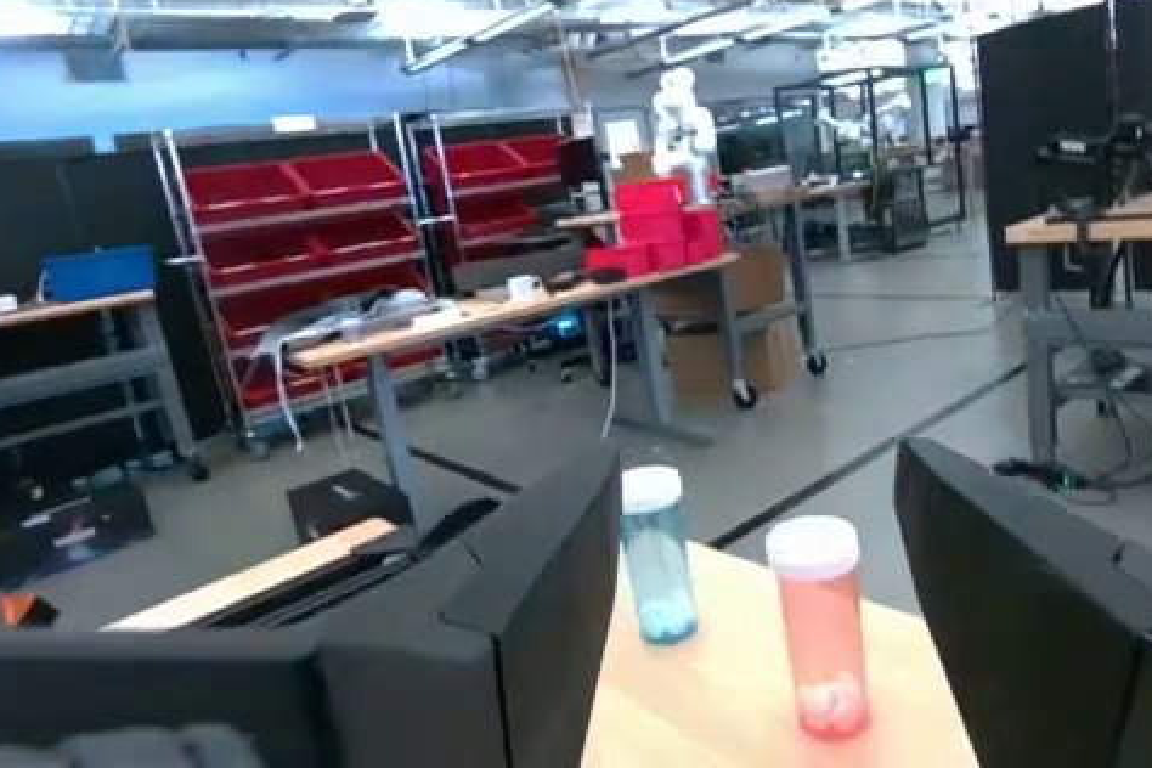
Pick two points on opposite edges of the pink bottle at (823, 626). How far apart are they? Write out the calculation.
Physical span ~ 2.1 cm
Edges: (787, 634), (858, 620)
Apparent span = sqrt((858 - 787)**2 + (634 - 620)**2) = 72 px
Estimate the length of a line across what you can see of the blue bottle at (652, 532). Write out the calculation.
Physical span ~ 6.7 cm
Edges: (645, 467), (666, 643)
Apparent span = sqrt((666 - 645)**2 + (643 - 467)**2) = 177 px
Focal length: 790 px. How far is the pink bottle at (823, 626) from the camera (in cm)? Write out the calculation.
Distance from the camera = focal length * physical span / apparent span = 790 * 2.1 / 72 = 23.0 cm
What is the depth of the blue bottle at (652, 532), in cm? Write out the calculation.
Distance from the camera = focal length * physical span / apparent span = 790 * 6.7 / 177 = 29.9 cm
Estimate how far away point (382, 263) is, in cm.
442.8
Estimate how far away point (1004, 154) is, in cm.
380.0
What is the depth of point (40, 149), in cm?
367.9
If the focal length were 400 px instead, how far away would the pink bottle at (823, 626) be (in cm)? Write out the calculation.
Distance from the camera = focal length * physical span / apparent span = 400 * 2.1 / 72 = 11.7 cm
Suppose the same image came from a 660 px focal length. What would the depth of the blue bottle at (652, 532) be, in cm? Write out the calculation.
Distance from the camera = focal length * physical span / apparent span = 660 * 6.7 / 177 = 25.0 cm
